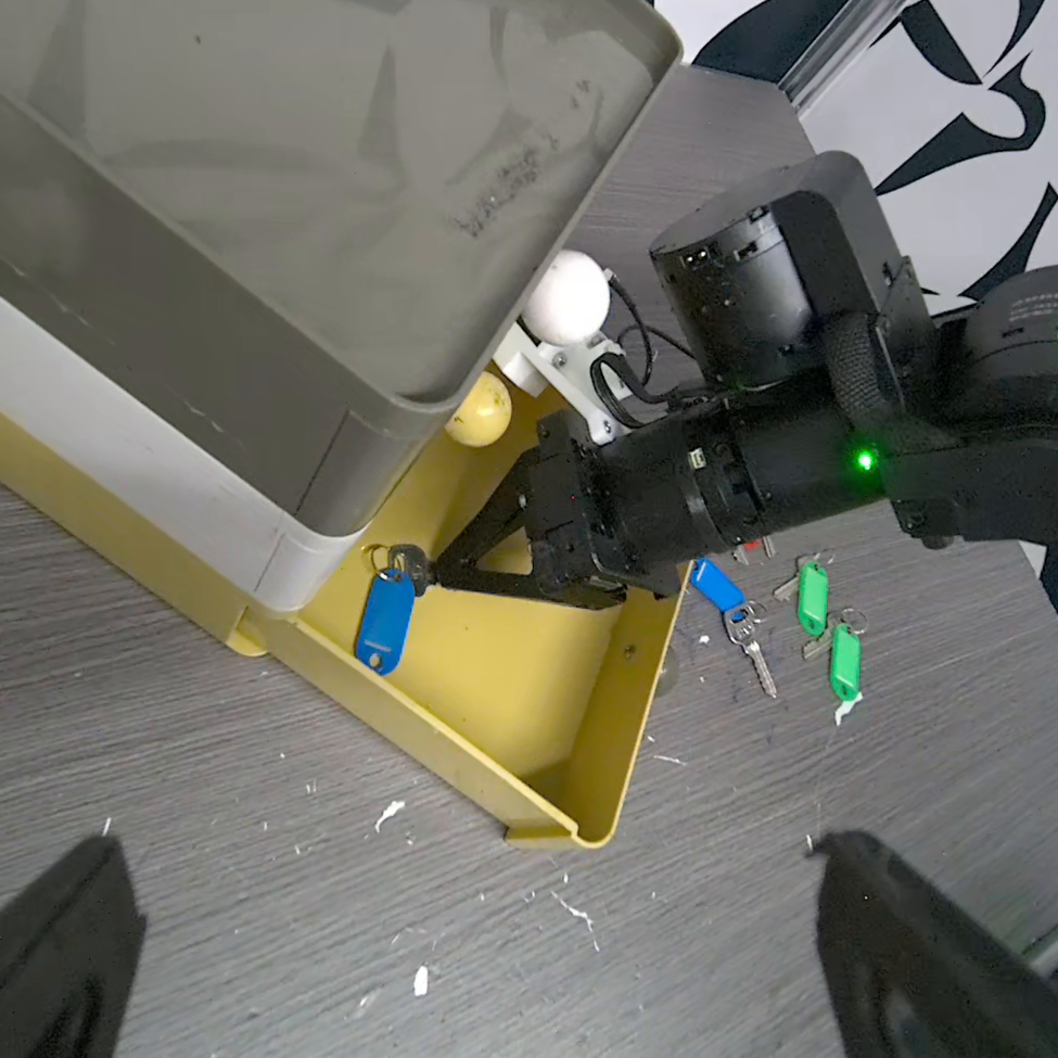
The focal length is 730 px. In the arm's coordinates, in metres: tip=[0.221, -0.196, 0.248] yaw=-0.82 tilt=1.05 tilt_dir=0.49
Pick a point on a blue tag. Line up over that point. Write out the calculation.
Blue tag: pixel (385, 620)
Where the gripper would land: (214, 907)
Error right in the image ~ 0.061 m
Error up in the image ~ 0.112 m
Image right, in the arm's axes = (cos(yaw), sin(yaw)) = (cos(-0.82), sin(-0.82)) = (0.682, -0.731)
Image up, in the arm's axes = (-sin(yaw), cos(yaw)) = (0.731, 0.682)
Move = error right * image right + error up * image up = 0.061 * (0.682, -0.731) + 0.112 * (0.731, 0.682) = (0.123, 0.032) m
Goal = tip + move = (0.221, -0.196) + (0.123, 0.032) = (0.344, -0.164) m
Distance to move = sqrt(0.123**2 + 0.032**2) = 0.127 m
Already lined up (within 0.02 m)? 0.127 >= 0.02, so no
